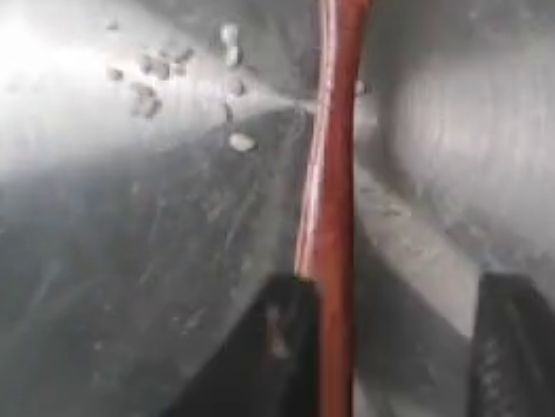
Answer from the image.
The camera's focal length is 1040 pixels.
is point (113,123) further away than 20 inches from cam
nope
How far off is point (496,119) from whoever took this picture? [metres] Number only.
0.23
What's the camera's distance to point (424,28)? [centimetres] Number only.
23
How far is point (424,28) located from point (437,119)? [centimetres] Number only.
2
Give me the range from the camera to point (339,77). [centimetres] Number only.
22
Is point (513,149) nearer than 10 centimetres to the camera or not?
nope
